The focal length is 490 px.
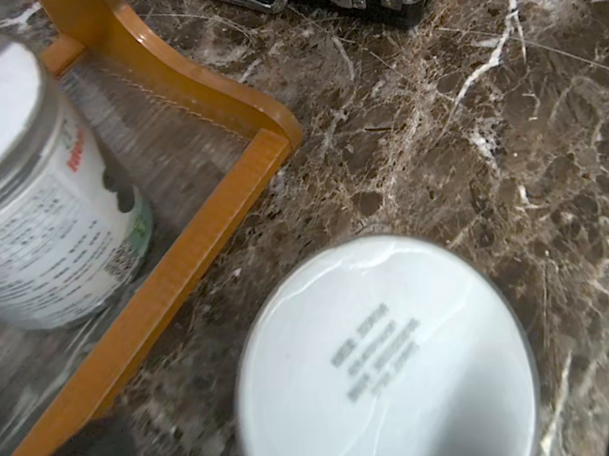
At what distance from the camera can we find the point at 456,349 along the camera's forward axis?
143mm

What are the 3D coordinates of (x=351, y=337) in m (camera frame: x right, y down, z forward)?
(0.015, 0.029, 0.150)

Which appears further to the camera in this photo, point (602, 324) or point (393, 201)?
point (393, 201)

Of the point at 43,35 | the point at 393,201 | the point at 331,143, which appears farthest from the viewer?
the point at 43,35

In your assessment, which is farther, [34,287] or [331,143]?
[331,143]

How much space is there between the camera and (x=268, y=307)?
6.27 inches

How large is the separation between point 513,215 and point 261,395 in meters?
0.176

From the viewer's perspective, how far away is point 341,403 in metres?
0.143

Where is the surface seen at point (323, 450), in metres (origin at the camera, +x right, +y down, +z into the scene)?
(0.006, 0.054, 0.140)

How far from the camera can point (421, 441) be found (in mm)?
136

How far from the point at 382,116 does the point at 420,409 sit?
202 mm

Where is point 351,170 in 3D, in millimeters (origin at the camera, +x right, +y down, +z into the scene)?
(29, -33, 292)

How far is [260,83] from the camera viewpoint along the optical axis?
334 mm

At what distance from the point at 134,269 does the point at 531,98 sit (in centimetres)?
24.6

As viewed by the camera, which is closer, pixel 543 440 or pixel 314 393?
pixel 314 393

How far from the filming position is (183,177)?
1.016 feet

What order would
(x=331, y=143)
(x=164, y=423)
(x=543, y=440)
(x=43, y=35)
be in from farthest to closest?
(x=43, y=35)
(x=331, y=143)
(x=164, y=423)
(x=543, y=440)

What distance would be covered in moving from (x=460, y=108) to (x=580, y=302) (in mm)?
129

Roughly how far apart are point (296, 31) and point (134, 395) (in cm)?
23.7

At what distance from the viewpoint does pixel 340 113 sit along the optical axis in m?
0.311

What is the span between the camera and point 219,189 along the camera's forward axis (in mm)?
272

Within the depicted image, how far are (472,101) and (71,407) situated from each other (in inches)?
10.13

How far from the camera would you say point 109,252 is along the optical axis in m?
0.243
